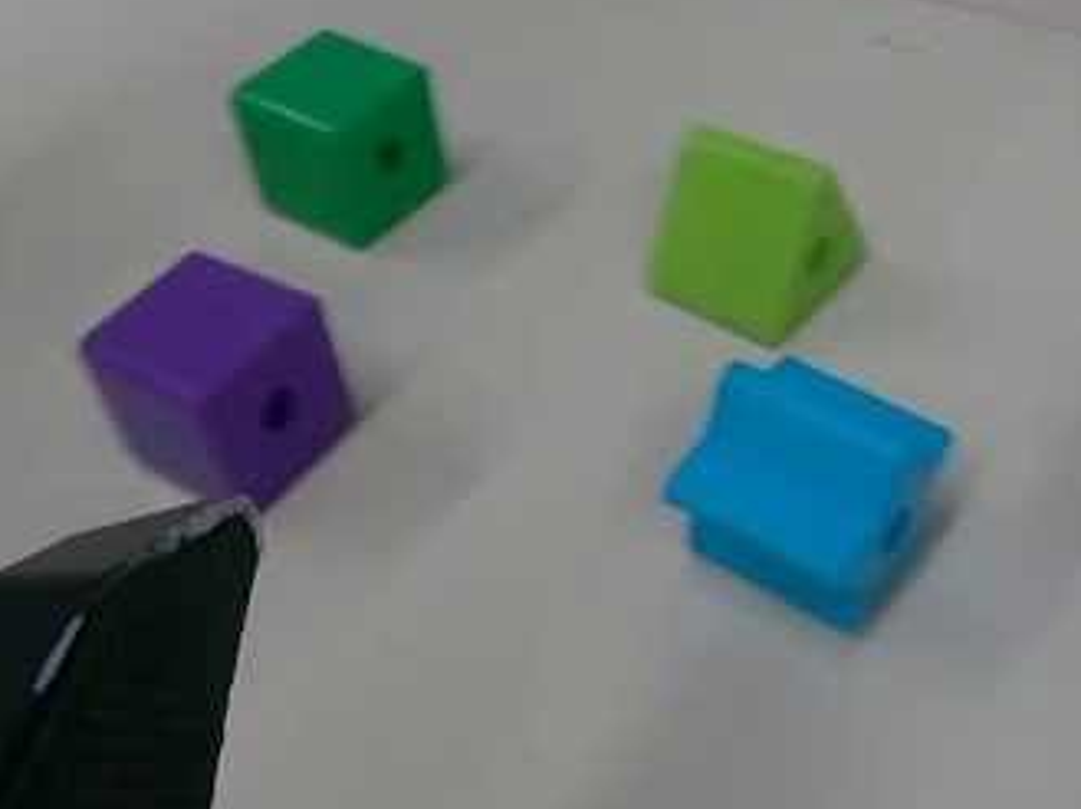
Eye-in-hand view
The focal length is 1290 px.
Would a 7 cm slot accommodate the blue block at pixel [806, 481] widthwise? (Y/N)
Y
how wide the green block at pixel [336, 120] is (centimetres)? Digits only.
4.2
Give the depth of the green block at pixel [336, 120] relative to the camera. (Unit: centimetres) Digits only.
24.0
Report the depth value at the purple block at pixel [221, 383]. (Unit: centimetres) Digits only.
19.2
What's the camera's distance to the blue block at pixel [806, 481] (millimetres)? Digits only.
180
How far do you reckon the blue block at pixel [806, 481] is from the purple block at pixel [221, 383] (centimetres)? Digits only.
8.7
